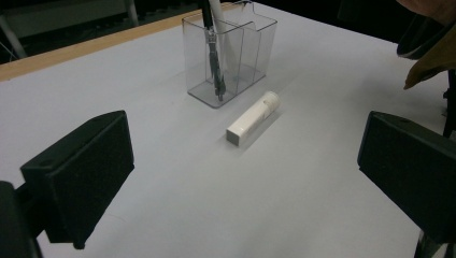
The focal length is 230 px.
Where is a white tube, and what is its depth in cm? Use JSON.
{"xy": [267, 104], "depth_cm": 28.8}
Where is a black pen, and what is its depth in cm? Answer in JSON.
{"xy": [211, 37], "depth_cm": 24.8}
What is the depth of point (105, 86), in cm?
33.5
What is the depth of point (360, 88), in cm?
36.8
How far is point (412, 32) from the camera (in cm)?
32.1
